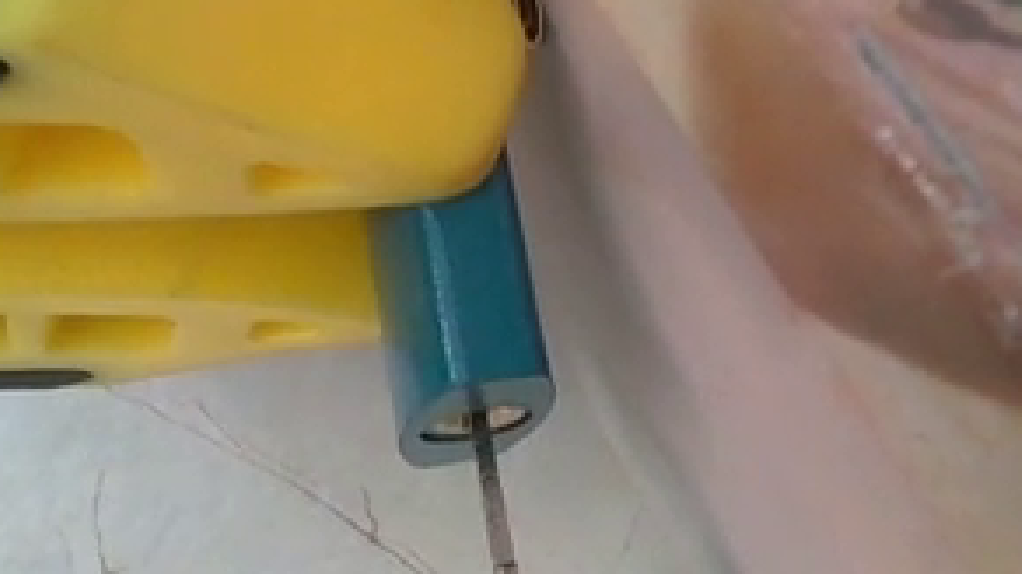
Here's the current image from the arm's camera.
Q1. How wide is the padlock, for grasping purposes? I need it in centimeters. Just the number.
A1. 1.1

